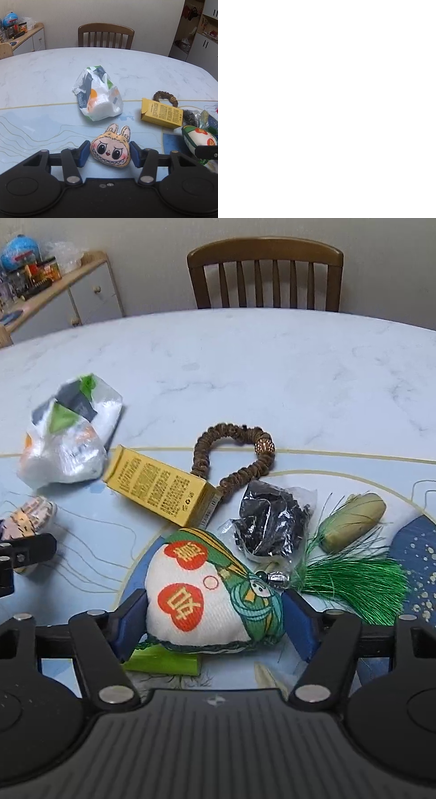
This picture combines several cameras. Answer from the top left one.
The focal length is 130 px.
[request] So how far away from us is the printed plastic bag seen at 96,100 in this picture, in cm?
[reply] about 17.7 cm
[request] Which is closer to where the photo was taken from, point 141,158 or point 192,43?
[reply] point 141,158
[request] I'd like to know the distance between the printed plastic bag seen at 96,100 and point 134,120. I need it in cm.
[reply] about 8.0 cm
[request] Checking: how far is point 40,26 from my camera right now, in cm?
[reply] about 73.5 cm
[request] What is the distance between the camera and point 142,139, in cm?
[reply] about 19.1 cm
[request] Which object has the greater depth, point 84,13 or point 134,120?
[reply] point 84,13
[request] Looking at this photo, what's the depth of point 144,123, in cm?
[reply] about 21.4 cm
